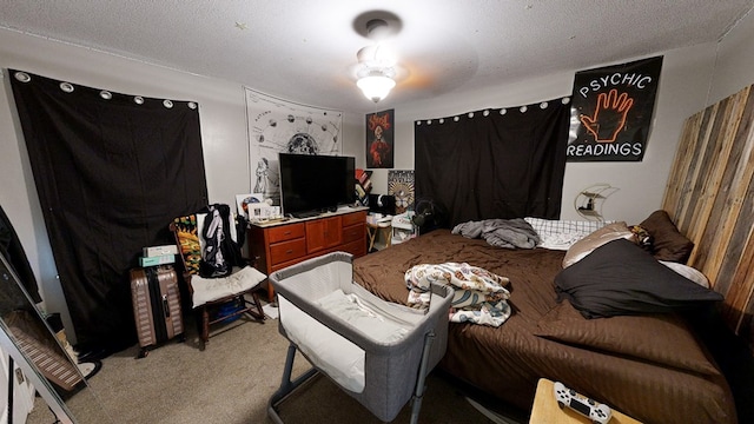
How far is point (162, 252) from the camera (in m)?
2.11
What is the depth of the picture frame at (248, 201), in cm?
280.0
